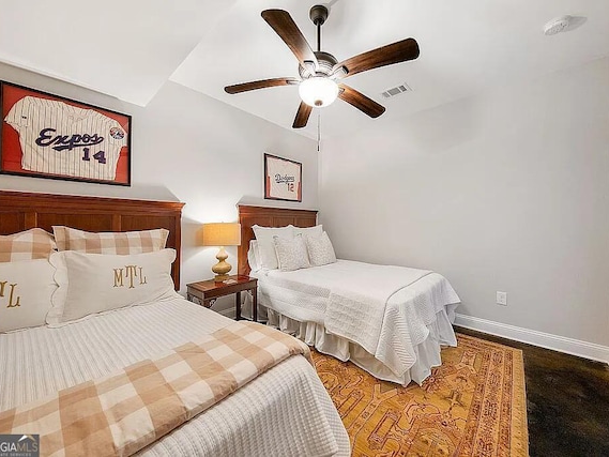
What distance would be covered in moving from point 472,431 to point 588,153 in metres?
2.47

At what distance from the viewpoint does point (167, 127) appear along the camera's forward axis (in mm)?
2577

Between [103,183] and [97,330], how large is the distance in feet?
4.25

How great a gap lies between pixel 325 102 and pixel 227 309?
238 cm

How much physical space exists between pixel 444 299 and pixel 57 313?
2.94m

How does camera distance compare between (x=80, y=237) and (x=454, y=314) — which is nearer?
(x=80, y=237)

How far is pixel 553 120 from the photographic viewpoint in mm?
2370

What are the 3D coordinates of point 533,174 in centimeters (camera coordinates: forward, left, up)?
(247, -222, 52)

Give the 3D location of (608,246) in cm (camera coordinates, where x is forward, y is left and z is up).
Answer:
(213, -257, -15)

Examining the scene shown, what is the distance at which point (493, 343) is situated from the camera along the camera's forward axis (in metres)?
2.48

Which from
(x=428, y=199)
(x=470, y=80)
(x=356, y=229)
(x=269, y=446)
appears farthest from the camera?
(x=356, y=229)

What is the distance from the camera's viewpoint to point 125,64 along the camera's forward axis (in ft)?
6.17

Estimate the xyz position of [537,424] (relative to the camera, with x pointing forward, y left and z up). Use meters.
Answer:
(1.51, -1.38, -1.16)

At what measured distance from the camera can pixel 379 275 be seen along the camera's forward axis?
8.65 feet

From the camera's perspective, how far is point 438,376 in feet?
6.49

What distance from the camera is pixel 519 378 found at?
1.93 m

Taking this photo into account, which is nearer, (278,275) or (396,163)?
(278,275)

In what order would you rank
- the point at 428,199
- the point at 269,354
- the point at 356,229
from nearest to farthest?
the point at 269,354, the point at 428,199, the point at 356,229

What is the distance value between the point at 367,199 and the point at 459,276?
1.51m

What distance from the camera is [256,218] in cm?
333

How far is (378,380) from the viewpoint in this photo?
1.96 meters

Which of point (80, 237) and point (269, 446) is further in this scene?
point (80, 237)

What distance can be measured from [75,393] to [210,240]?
1.88 m
